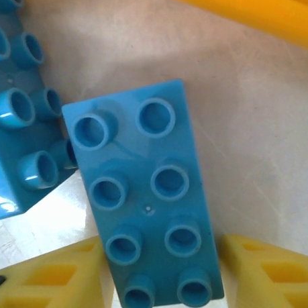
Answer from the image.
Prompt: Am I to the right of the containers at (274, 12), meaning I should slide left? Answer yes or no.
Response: no

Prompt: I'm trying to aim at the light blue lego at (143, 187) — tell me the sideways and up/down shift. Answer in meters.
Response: 0.007 m left / 0.032 m up

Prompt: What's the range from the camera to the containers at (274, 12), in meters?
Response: about 0.046 m

